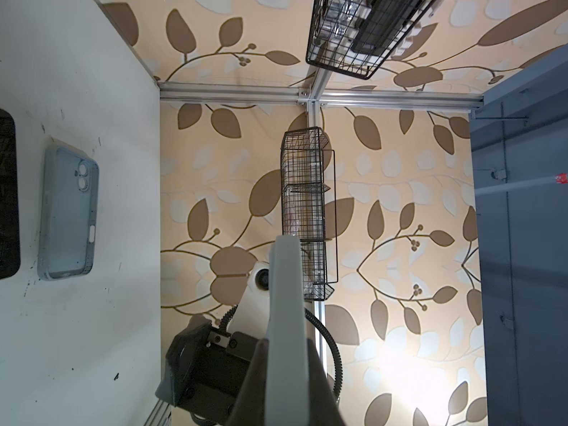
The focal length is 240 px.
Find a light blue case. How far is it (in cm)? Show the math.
Position in the image: (72, 173)
Edges: (42, 210), (96, 214)
Apparent size = sqrt((96 - 42)^2 + (214 - 210)^2) = 54 px
Real size: about 7.2 cm
Distance = focal length * real size / apparent size = 240 * 7.2 / 54 = 32.0 cm
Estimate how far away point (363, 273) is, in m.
0.71
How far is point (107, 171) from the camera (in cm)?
38.8
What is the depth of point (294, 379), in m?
0.07
